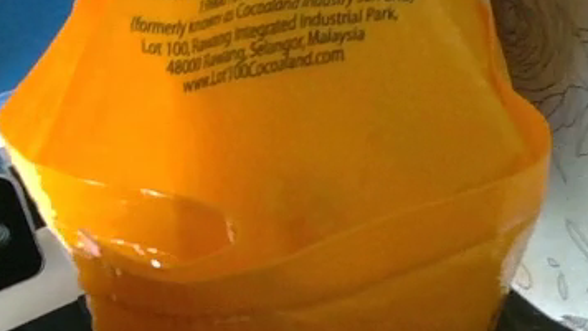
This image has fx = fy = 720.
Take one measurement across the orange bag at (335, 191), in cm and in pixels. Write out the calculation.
Real span ≈ 6.0 cm
Edge pixels: (86, 288), (538, 113)
Span in pixels = √((538 - 86)² + (288 - 113)²) = 485 px
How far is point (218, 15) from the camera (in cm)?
8.4
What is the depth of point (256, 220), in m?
0.076
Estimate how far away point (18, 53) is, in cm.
27.0
